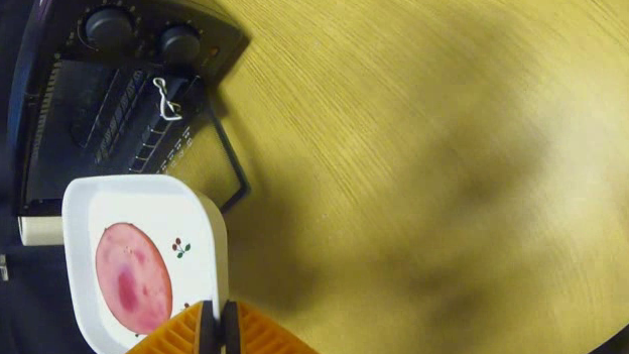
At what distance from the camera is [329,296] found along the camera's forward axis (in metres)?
0.273

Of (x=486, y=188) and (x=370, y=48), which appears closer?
(x=486, y=188)

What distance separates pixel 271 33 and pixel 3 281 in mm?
929

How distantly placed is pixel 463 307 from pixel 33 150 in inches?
17.00

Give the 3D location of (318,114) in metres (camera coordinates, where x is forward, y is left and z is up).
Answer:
(0.269, -0.004, 0.059)

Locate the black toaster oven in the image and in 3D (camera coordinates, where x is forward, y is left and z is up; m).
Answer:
(115,67), at (0.226, 0.161, 0.108)

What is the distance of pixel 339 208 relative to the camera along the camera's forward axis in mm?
265

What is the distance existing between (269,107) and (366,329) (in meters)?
0.241

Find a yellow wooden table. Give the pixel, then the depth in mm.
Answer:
(427, 127), 223 mm

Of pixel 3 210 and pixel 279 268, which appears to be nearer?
pixel 279 268

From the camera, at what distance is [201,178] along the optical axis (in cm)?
35.1

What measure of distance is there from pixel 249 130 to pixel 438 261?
21.4 cm

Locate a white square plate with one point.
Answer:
(145, 203)

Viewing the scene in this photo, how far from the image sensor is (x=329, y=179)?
26.8 centimetres

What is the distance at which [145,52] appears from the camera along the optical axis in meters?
0.232

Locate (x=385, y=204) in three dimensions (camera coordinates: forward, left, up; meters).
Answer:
(0.244, -0.054, -0.023)

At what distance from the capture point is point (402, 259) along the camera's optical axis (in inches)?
9.35

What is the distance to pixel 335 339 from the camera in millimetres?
269

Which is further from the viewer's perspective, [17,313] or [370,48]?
[17,313]

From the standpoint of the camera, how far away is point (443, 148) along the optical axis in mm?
218
